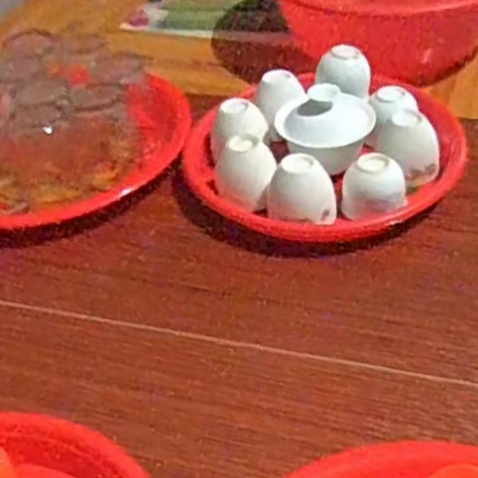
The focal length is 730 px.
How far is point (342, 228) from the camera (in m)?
0.59
